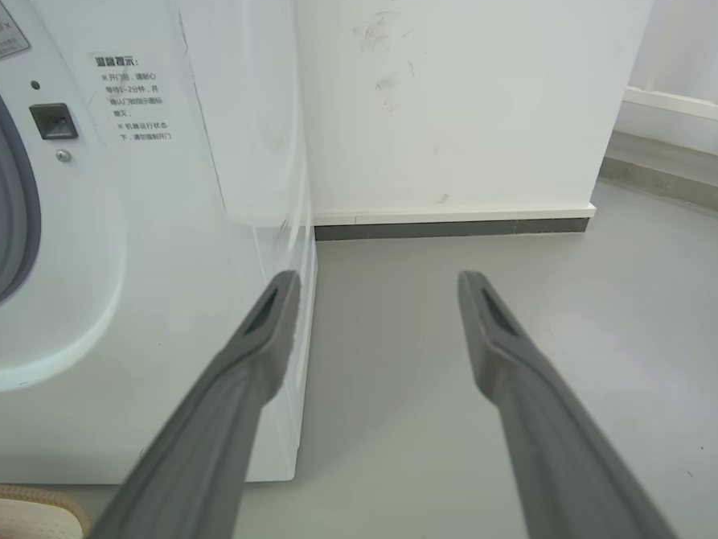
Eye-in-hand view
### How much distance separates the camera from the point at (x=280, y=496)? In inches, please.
20.7

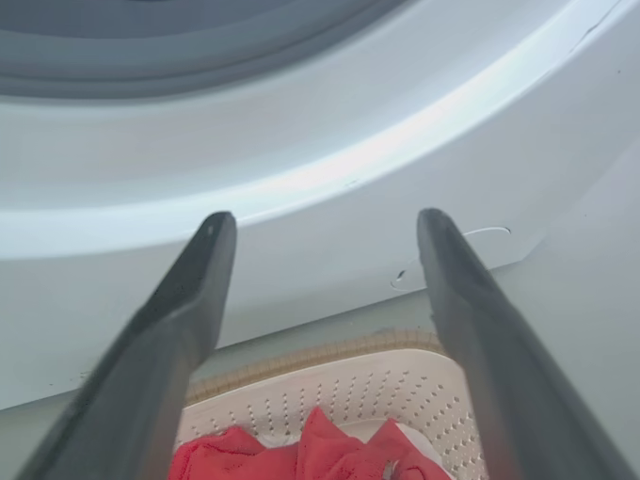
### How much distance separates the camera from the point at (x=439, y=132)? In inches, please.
10.3

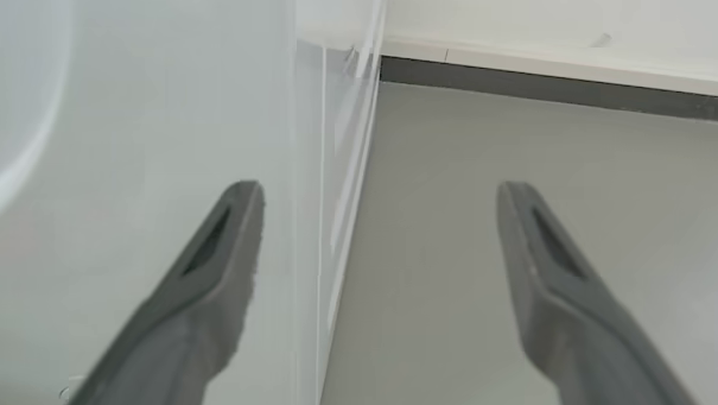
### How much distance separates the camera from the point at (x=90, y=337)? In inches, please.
13.8

